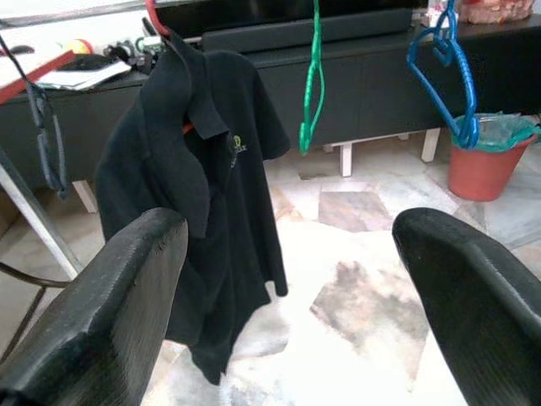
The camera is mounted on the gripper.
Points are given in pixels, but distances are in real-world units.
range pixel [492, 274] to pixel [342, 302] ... 96.9 cm
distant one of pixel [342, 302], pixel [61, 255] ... pixel [342, 302]
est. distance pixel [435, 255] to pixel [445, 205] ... 134.0 cm
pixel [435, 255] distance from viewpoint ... 8.2 cm
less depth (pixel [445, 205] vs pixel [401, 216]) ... pixel [401, 216]
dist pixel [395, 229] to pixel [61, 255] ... 67.6 cm
